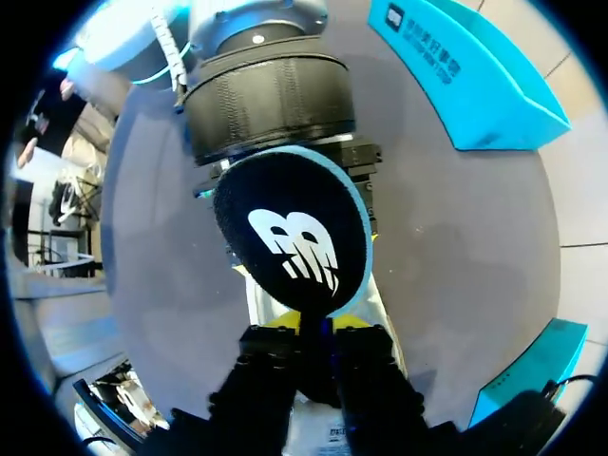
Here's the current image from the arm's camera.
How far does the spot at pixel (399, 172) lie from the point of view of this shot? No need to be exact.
8 inches.
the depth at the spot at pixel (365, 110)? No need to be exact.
9 inches.
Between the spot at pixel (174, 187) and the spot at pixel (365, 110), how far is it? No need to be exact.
11 inches.
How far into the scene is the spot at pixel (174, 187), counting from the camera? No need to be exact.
9 inches.
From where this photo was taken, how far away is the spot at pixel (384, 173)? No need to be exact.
8 inches.
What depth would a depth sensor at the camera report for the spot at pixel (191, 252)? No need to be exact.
8 inches.
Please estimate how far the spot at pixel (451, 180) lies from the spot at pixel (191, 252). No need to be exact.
13 inches.
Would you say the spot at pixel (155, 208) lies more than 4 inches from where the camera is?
Yes.
